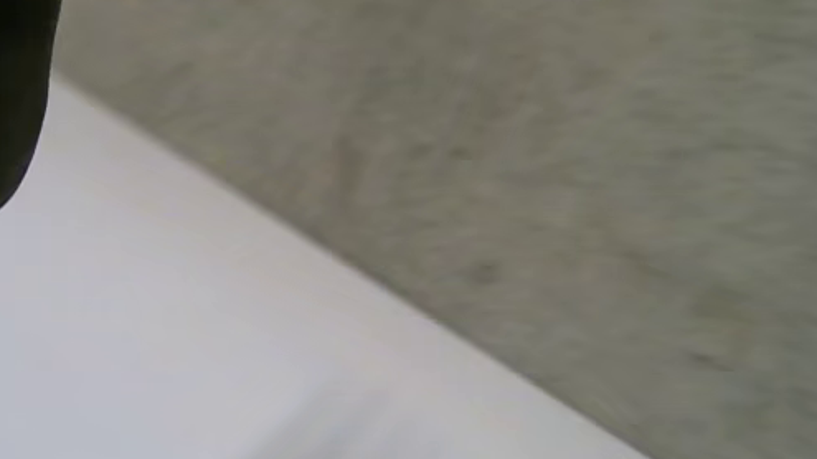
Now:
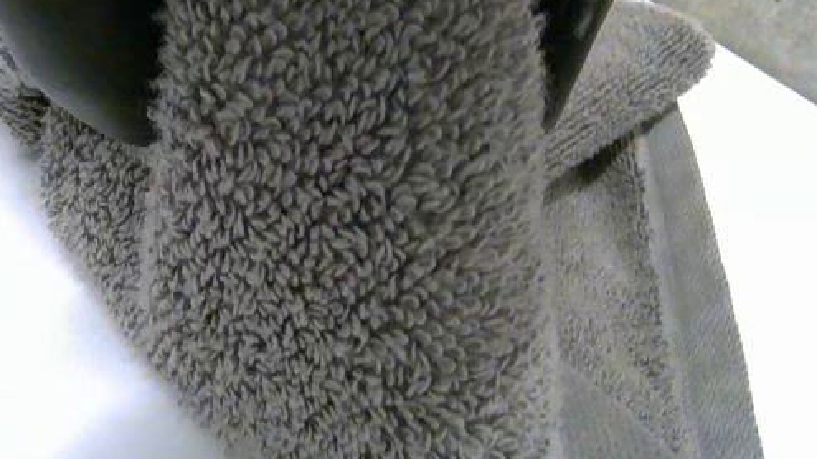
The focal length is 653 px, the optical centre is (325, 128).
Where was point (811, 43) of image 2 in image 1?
[419, 268]
